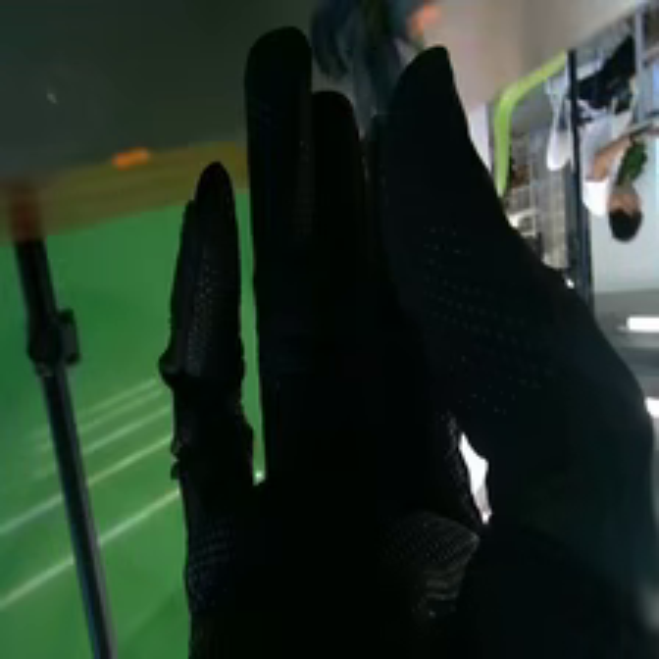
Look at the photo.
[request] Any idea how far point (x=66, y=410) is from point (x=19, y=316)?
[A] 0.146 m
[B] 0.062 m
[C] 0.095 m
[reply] B
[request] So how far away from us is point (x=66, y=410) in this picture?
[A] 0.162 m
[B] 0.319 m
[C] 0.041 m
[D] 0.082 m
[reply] B
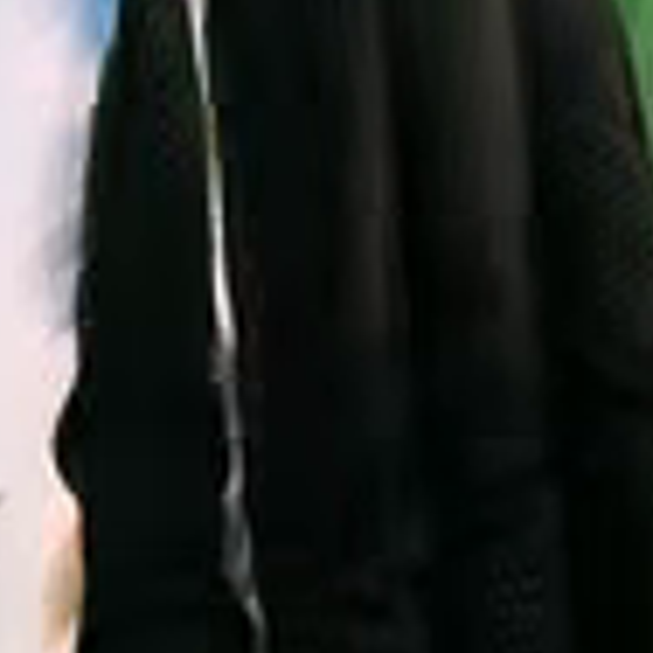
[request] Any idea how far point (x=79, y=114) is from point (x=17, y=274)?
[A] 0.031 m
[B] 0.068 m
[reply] A
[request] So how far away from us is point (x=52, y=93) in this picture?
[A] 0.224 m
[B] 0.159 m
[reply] A
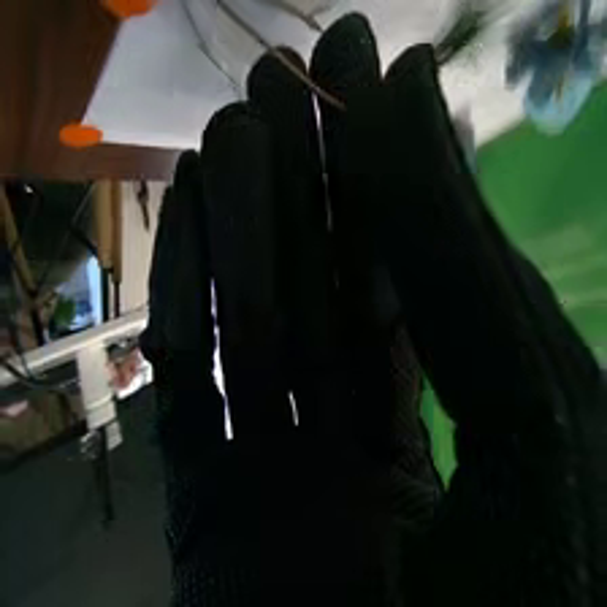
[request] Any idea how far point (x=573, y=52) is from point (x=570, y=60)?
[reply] 0.002 m
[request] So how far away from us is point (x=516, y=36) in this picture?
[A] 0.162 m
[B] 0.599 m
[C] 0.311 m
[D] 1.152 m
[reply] A
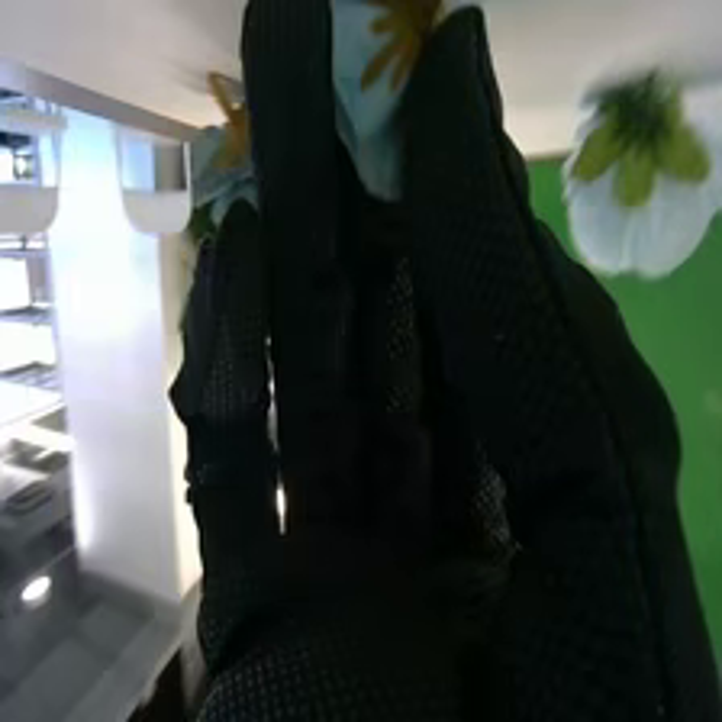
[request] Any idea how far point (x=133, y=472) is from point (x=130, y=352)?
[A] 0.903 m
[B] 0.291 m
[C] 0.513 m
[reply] C
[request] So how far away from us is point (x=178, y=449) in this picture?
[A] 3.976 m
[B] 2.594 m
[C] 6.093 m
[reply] B
